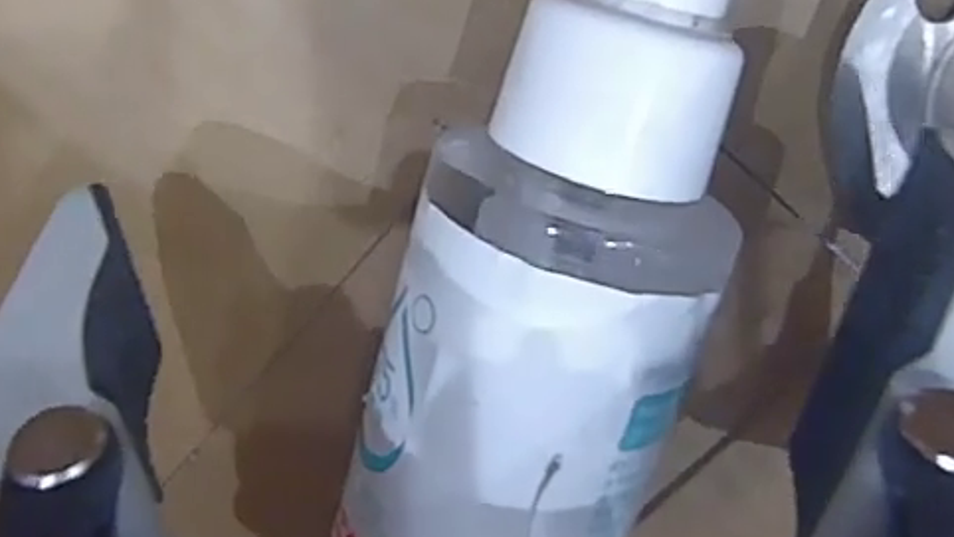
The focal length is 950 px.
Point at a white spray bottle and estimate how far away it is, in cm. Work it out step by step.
Location: (572, 242)
Edges: (408, 250), (706, 331)
Size in the image = √((706 − 408)² + (331 − 250)²) = 309 px
Real size ≈ 3.4 cm
Depth = focal length × real size ÷ size in the image = 950 × 3.4 ÷ 309 = 10.5 cm
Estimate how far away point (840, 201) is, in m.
0.125
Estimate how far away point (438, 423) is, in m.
0.106
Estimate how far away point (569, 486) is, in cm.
10.6
